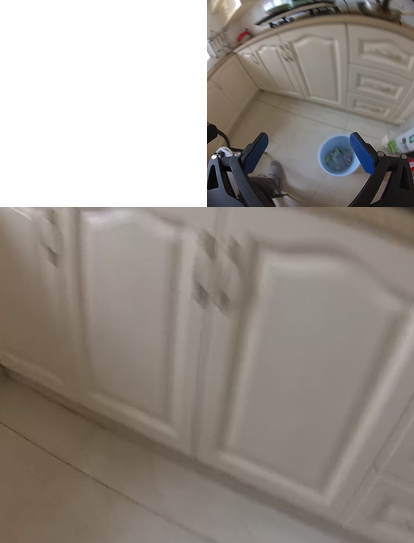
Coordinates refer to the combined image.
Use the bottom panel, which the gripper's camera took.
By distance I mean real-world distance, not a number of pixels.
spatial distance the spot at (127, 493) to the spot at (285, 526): 43.0 cm
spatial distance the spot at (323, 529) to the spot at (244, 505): 22.4 cm
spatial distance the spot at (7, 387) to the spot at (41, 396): 15.3 cm
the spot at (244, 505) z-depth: 101.2 cm
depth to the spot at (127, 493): 101.6 cm
